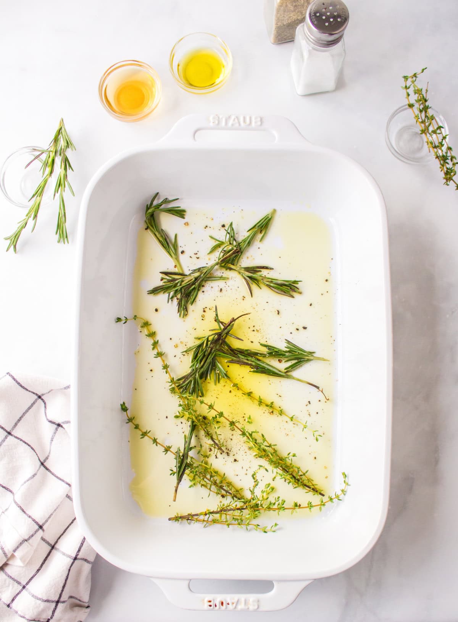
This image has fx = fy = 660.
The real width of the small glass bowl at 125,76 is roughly 5.5 centimetres.
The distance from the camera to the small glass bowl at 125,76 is 58.2 centimetres.
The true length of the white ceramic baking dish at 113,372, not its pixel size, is 40.1 centimetres.
